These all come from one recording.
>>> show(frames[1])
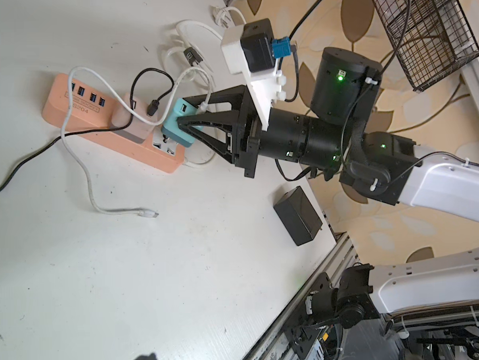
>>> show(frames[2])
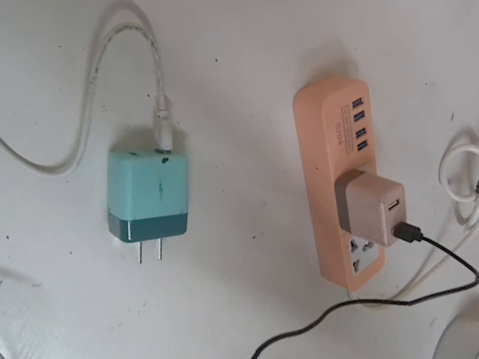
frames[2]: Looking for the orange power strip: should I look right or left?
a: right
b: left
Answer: a
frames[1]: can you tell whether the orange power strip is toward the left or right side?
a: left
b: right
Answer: a
